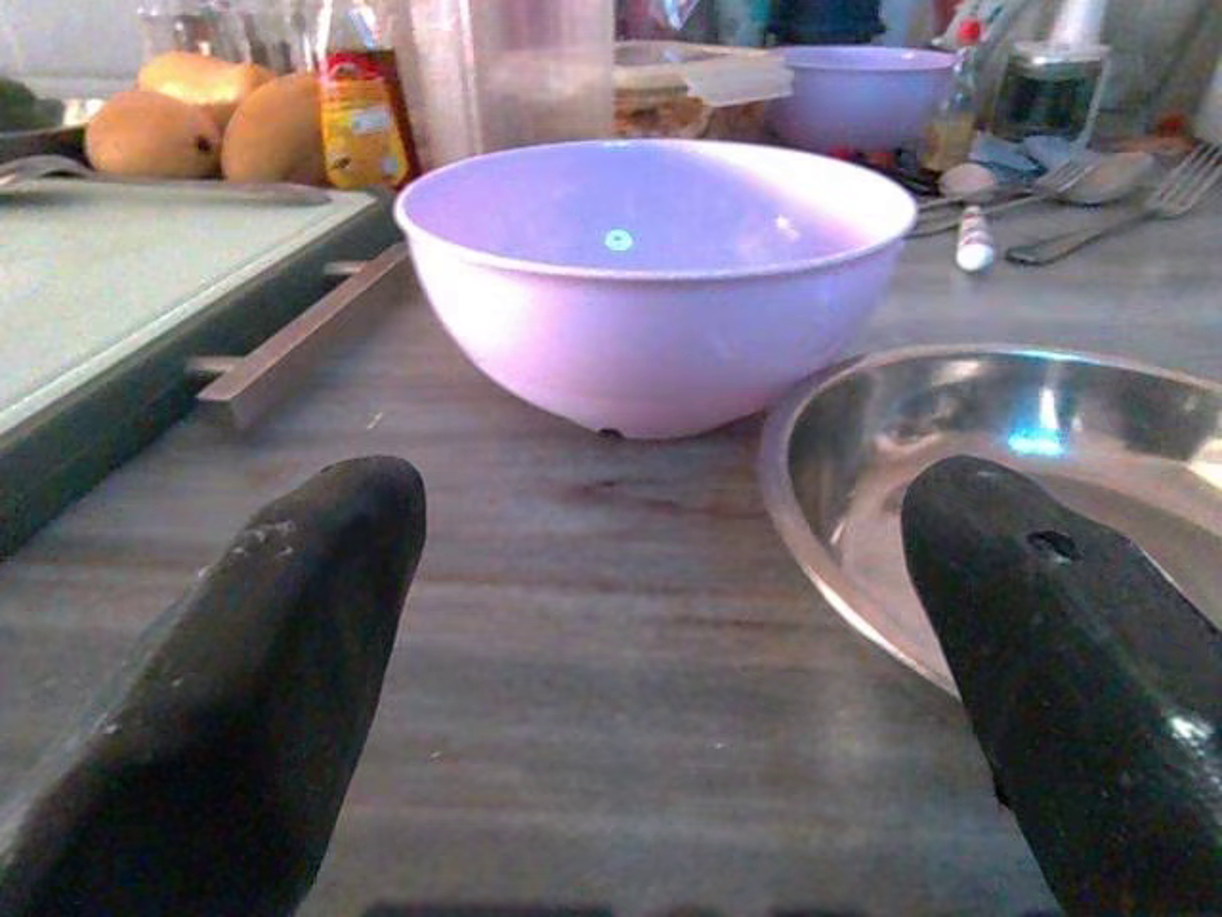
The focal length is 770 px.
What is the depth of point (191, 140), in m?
0.401
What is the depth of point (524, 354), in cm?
18.4
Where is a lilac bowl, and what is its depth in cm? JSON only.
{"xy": [646, 287], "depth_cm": 16.1}
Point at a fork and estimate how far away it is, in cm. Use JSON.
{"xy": [1177, 195], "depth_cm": 43.0}
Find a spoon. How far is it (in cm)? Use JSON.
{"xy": [23, 170], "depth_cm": 37.6}
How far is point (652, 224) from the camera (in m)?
0.273
